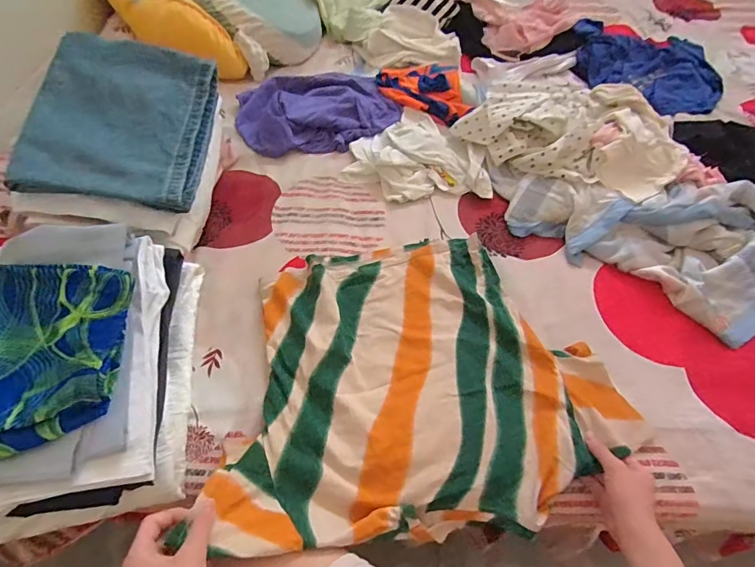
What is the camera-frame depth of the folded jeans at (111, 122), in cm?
69.7
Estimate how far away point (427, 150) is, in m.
0.926
